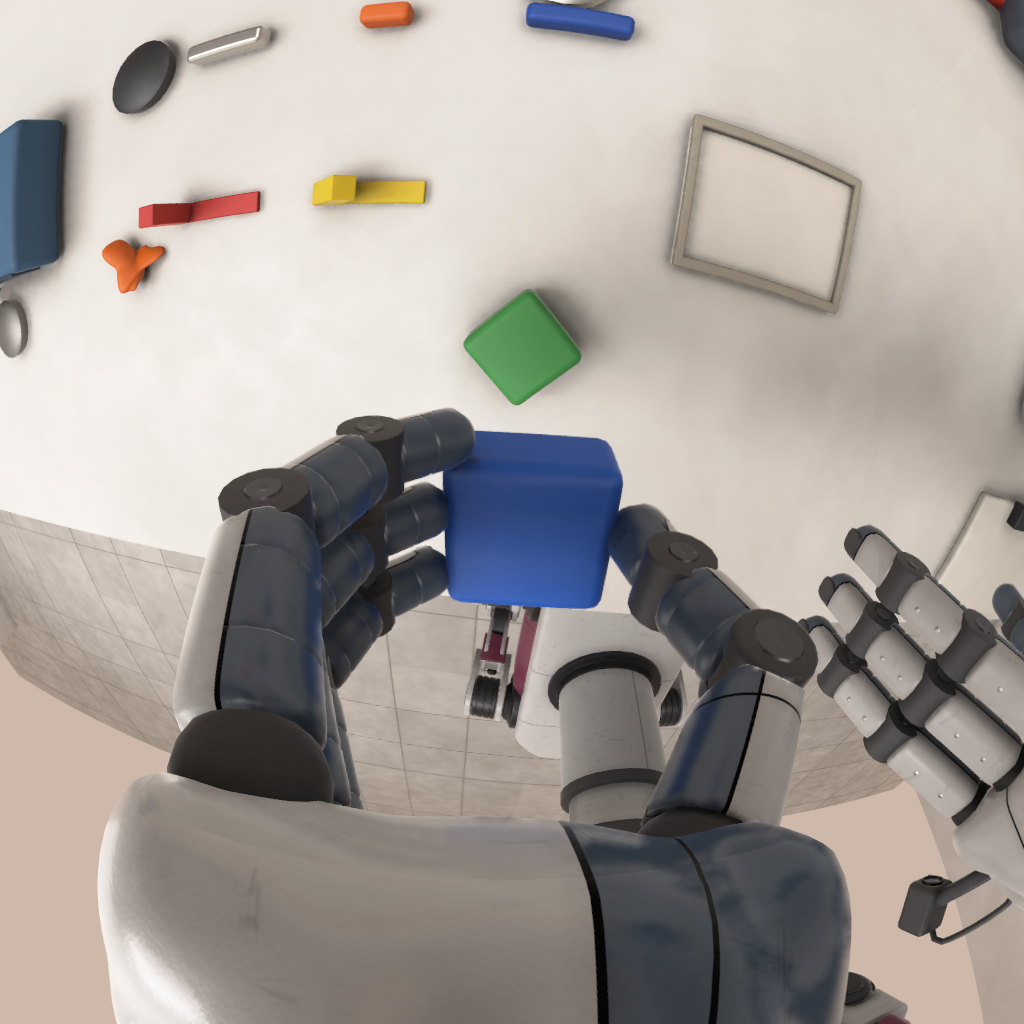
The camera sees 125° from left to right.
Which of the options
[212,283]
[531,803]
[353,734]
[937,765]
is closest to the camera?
[937,765]

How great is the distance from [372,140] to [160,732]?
352.4 centimetres

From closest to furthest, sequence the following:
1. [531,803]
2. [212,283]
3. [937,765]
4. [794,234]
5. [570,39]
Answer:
[937,765]
[570,39]
[794,234]
[212,283]
[531,803]

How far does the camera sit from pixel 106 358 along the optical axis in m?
0.272

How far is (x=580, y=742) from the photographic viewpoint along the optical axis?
60.9cm

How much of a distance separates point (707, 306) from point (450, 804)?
2.773 meters

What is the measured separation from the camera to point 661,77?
0.176 meters

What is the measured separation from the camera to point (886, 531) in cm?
33.2

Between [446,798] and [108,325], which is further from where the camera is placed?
[446,798]

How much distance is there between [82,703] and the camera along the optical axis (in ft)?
7.645

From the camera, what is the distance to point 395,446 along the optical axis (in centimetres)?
10.1

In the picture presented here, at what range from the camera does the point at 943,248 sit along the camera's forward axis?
19.9cm

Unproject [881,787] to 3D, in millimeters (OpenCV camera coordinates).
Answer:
(3046, 2271, 2525)

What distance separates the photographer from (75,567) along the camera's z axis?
149.1 centimetres

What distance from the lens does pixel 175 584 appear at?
1.472 metres

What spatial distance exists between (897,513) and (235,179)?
1.894ft

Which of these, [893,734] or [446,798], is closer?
[893,734]

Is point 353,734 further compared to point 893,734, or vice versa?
point 353,734

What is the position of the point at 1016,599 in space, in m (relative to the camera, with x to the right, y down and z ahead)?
(0.271, 0.047, 0.142)

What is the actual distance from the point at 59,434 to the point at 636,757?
788 mm

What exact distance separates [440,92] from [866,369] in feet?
1.095

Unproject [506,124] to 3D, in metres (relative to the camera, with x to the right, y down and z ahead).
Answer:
(-0.003, -0.217, 0.200)

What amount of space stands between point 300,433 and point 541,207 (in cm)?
22.0
